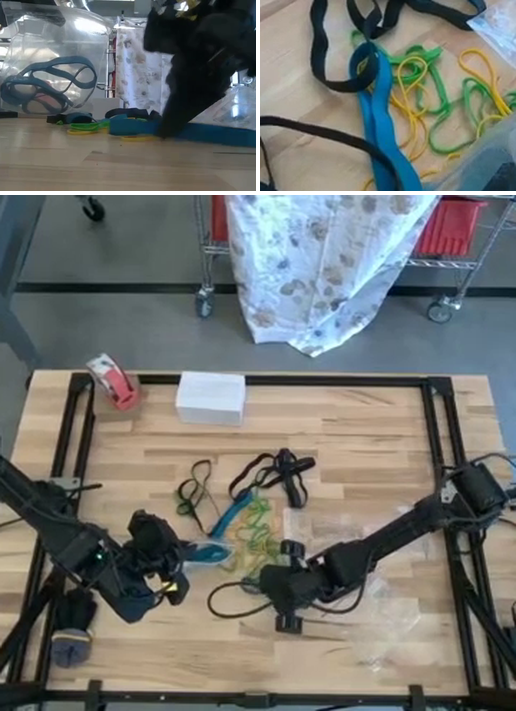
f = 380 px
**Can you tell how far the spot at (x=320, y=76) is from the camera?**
Roughly 0.333 m

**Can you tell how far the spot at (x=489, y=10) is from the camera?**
Roughly 0.396 m

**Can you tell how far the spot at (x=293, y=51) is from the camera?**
Roughly 0.362 m

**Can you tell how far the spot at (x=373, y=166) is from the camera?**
Roughly 0.285 m

